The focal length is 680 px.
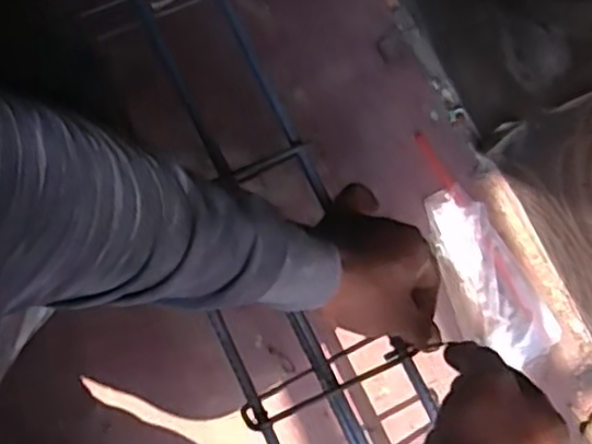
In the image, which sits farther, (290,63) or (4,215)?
(290,63)

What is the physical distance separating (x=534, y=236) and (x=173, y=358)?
1.351ft

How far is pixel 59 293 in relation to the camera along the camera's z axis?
1.192 ft

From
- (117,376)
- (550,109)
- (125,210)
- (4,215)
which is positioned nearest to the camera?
(4,215)

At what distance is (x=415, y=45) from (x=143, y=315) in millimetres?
439

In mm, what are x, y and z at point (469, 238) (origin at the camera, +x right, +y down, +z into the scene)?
(184, 16, 771)

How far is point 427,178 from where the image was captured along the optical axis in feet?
2.597

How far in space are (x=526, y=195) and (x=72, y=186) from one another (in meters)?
0.555

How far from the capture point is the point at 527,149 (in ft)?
2.358

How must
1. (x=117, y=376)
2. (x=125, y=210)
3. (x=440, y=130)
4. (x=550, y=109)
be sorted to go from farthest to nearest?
(x=440, y=130) > (x=117, y=376) > (x=550, y=109) > (x=125, y=210)

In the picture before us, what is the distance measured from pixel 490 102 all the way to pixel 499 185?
10.5cm

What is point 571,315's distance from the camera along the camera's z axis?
793 millimetres

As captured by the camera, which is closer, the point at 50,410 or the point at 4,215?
the point at 4,215

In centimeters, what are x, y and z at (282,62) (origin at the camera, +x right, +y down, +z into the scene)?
(-1.5, -18.4, 77.7)

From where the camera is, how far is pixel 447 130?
30.97 inches

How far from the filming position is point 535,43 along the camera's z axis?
0.611m

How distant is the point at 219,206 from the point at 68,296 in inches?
3.94

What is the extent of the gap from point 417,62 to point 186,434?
1.556 ft

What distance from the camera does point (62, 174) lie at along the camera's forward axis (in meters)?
0.316

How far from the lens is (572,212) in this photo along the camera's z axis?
2.271 feet

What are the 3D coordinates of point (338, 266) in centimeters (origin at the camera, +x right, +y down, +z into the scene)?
(2.7, 2.8, 46.6)

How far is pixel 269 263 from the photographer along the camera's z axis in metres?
0.426

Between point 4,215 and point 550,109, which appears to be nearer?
point 4,215
